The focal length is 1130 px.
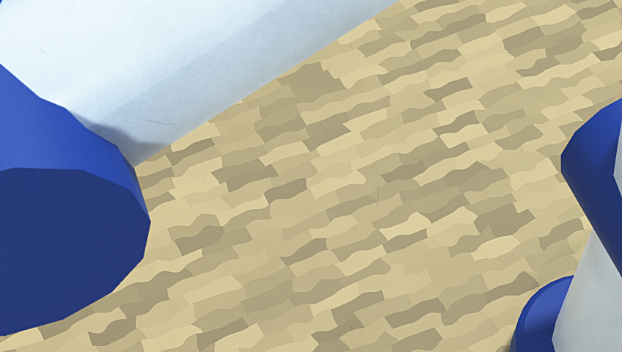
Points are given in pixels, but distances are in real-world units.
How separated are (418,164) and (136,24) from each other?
0.512m

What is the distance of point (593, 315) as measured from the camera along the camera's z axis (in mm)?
598

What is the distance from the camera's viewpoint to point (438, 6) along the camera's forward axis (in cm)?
87.1

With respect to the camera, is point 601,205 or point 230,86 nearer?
point 230,86

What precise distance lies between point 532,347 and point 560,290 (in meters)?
0.044

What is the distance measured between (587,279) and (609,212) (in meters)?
0.073

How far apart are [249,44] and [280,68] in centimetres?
1.7

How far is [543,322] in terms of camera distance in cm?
67.2

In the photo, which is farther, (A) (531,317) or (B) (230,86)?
(A) (531,317)

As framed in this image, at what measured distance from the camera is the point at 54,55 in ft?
0.946

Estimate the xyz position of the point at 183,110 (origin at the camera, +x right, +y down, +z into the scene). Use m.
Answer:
(-0.034, -0.017, 0.299)

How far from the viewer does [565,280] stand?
27.14 inches

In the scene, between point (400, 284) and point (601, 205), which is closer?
point (601, 205)

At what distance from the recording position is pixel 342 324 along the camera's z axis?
709 mm

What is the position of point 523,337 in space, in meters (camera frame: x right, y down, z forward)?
(0.125, 0.095, 0.666)

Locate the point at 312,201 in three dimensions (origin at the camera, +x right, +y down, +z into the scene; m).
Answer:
(0.001, 0.017, 0.763)

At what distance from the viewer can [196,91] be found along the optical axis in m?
0.296

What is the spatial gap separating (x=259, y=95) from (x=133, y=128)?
1.709ft

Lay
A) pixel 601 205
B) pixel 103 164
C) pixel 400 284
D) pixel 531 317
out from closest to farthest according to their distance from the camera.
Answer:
pixel 103 164 < pixel 601 205 < pixel 531 317 < pixel 400 284

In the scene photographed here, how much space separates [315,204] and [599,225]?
0.854ft

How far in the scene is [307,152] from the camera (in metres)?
0.787

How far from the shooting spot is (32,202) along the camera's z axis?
282 millimetres

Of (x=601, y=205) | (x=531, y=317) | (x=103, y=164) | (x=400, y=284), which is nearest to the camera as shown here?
(x=103, y=164)
